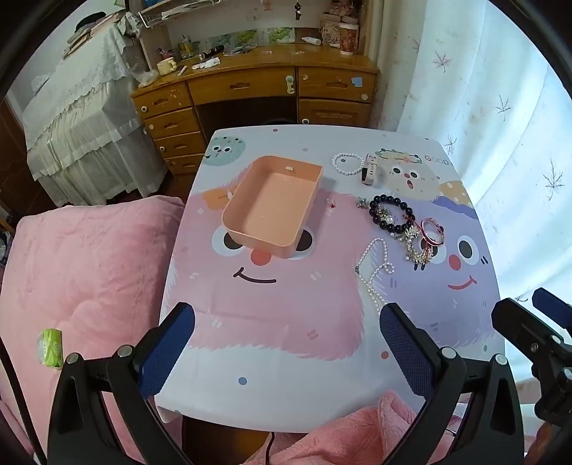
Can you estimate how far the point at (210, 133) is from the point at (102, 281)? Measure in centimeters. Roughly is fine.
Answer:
about 93 centimeters
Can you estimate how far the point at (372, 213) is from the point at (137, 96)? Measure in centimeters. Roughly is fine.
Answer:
about 118 centimeters
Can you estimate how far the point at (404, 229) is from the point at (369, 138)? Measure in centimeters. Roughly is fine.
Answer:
about 28 centimeters
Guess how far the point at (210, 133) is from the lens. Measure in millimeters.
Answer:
about 1063 millimeters
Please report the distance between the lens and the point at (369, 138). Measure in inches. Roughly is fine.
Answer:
about 19 inches
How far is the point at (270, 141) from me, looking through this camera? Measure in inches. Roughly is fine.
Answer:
about 20 inches
